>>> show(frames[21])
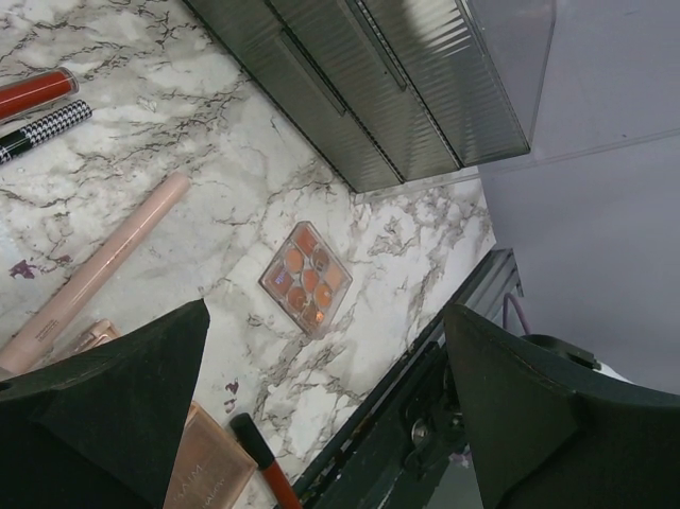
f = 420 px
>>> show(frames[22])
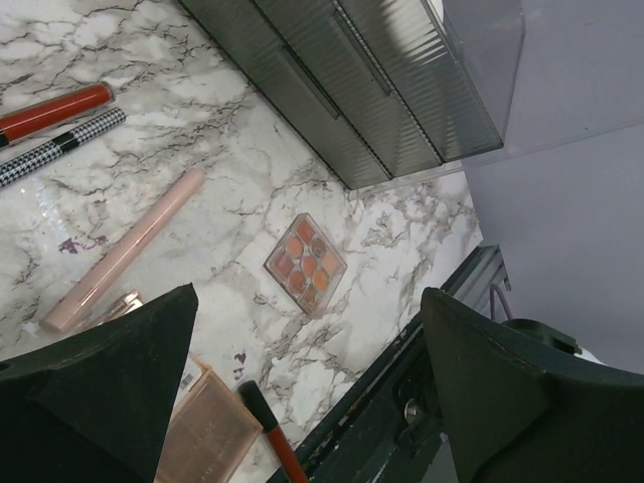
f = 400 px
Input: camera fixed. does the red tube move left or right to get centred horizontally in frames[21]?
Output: right
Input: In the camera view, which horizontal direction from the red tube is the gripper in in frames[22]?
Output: right
